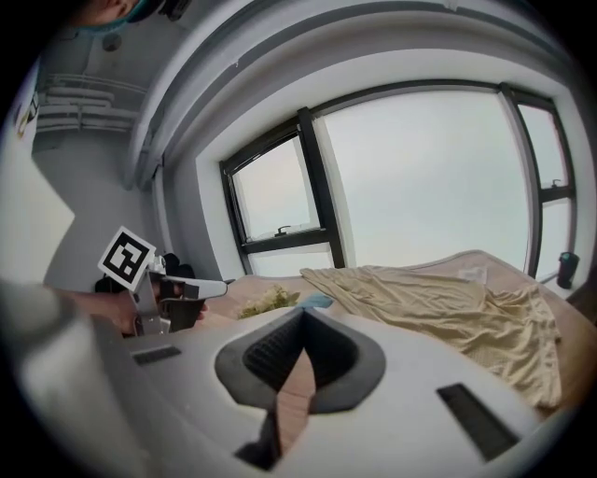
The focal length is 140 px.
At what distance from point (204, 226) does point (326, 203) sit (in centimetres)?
98.7

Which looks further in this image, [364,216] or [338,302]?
[364,216]

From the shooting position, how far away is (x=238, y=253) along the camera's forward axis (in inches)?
50.34

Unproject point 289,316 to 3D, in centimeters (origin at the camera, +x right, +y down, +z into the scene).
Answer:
(-0.8, 5.5, 9.0)

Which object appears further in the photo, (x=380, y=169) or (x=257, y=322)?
(x=380, y=169)

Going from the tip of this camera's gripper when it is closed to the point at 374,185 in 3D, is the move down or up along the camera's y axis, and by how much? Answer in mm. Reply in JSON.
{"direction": "up", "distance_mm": 378}

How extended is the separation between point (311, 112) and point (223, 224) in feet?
3.788

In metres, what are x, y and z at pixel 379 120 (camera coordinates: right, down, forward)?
(0.511, -0.755, 0.698)

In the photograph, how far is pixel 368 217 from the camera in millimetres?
866

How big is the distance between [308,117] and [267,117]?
0.286 m

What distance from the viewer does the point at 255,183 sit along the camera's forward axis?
1.189m

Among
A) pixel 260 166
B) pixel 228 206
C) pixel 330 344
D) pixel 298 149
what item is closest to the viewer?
pixel 330 344

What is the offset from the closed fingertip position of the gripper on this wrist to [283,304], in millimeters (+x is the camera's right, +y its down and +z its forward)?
(-54, 181, 344)

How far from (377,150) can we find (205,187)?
1.361 metres

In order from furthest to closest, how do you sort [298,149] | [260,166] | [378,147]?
[260,166] → [298,149] → [378,147]

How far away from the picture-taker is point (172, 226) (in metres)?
1.343

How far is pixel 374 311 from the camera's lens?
0.318 meters

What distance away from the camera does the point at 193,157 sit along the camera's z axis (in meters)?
0.988

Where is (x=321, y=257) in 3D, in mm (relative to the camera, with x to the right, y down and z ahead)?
(152, 157, 1042)

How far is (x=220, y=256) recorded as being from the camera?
1.104m

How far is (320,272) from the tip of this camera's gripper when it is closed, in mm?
583

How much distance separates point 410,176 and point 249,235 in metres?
1.379

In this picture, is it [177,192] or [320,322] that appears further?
[177,192]

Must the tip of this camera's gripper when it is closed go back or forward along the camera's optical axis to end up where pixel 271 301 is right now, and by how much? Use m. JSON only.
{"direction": "forward", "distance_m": 0.339}

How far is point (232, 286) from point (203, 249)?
582mm

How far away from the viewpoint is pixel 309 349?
91 mm

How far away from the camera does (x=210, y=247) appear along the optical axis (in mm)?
1064
